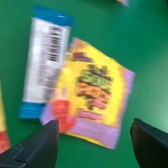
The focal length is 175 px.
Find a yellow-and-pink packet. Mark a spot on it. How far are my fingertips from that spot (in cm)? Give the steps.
Where the fingertips would meet: pixel (97, 126), depth ~ 10.9 cm
Yellow-and-pink packet: pixel (91, 100), depth ~ 15.0 cm
Ahead = object depth - fingertip depth = 15.0 - 10.9 = 4.1 cm
Right of the fingertips ~ -0.1 cm
Down from the fingertips ~ -1.5 cm
Distance = sqrt(ahead**2 + right**2 + down**2) = sqrt(4.1**2 + (-0.1)**2 + (-1.5)**2) = 4.4 cm
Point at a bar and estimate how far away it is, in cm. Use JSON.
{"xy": [45, 61], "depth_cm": 14.0}
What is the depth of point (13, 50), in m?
0.139
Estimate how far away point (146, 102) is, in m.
0.188
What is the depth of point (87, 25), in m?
0.170
